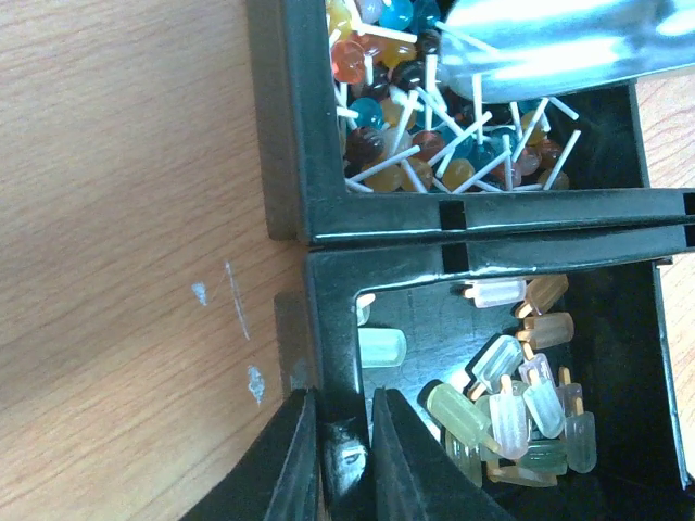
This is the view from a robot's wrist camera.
- Distance between end-effector fingertips and the adjoining black bin @ (616, 355)?
- 152 mm
